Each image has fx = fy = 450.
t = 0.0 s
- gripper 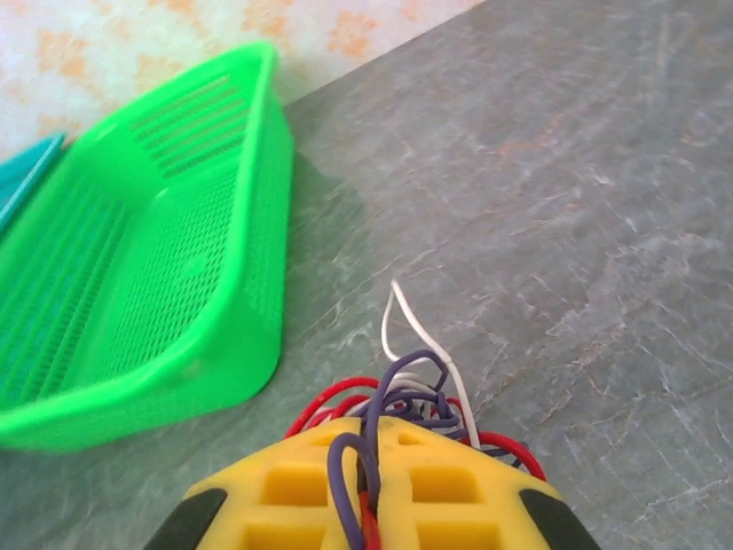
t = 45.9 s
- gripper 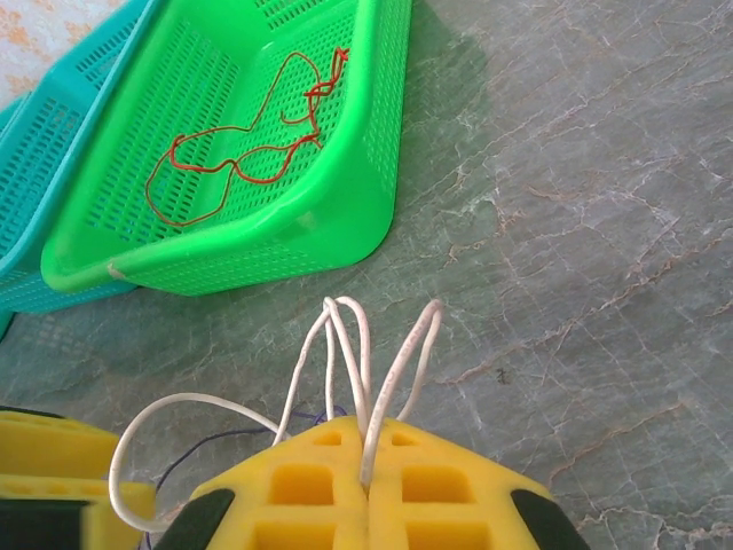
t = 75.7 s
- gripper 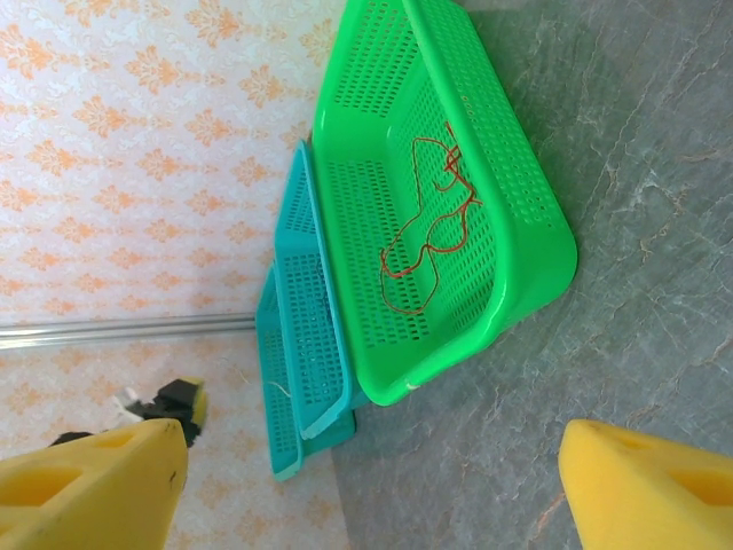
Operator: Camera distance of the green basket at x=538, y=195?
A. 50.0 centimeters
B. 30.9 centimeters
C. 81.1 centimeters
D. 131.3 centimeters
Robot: B
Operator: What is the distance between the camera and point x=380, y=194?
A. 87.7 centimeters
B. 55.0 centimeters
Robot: B
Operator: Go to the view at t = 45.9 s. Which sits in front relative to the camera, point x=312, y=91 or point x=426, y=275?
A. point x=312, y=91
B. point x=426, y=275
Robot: B
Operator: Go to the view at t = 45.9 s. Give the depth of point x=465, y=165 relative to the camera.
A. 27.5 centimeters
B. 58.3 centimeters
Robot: A
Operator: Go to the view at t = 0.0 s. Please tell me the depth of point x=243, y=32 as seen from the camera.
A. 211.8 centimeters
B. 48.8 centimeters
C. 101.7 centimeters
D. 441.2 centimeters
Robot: B
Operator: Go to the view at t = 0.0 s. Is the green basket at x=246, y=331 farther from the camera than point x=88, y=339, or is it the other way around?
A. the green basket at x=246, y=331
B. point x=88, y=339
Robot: B
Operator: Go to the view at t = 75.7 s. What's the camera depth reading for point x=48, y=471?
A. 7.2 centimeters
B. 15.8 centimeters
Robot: A
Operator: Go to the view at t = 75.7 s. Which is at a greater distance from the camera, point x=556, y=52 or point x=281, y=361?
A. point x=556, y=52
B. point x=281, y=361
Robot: B
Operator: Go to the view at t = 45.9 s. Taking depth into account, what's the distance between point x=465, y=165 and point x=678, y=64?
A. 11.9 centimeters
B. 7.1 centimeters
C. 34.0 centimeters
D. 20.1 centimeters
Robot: A
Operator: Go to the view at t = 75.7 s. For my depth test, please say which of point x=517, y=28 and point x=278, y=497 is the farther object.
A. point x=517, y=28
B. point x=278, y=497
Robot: B
